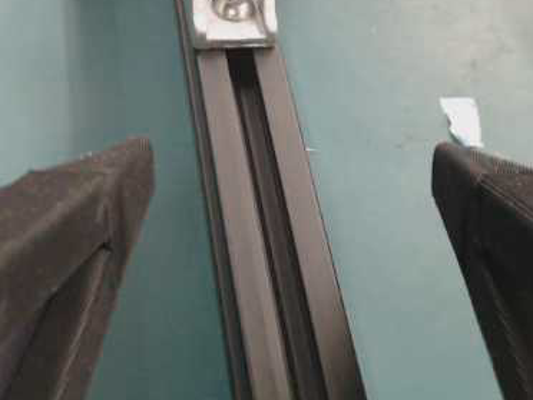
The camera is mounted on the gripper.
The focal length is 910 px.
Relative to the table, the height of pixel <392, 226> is zero inches.
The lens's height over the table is seven inches.
